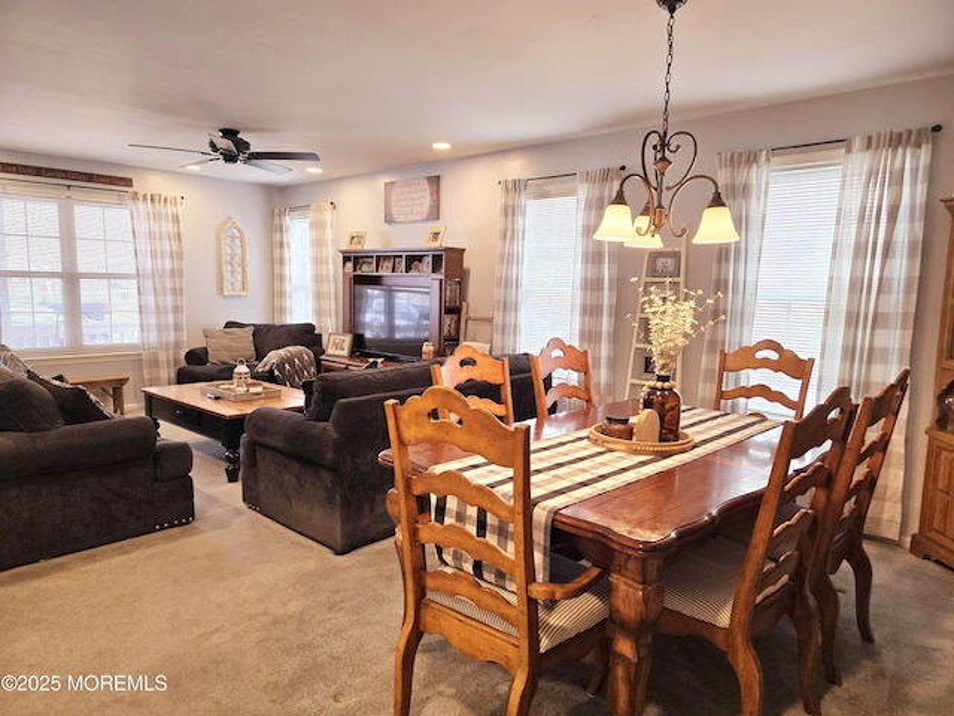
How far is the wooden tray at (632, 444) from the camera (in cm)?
218.6
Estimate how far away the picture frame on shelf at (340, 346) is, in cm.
631.6
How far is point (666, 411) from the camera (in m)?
2.238
